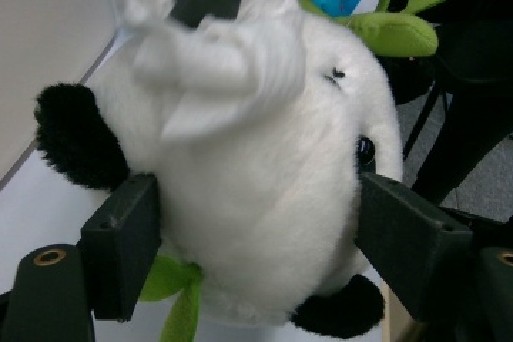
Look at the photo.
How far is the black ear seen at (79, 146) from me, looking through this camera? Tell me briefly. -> The black ear seen at (79, 146) lies at roughly 0.086 meters from the camera.
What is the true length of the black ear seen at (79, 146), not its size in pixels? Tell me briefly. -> A ruler laid along the black ear seen at (79, 146) would read about 0.031 meters.
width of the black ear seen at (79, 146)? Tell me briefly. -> The span of the black ear seen at (79, 146) from edge to edge is 0.019 meters.
